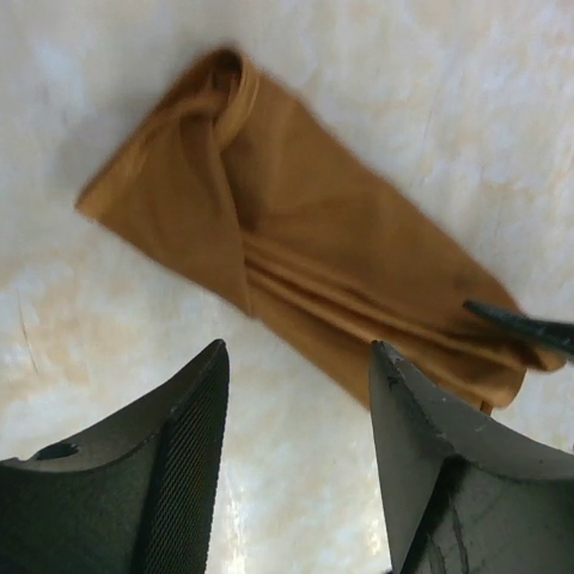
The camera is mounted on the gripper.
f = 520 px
If we only count the gripper's forward direction, how far is the case from the fingertips (inches)? A rough figure will do. Just the number. 3
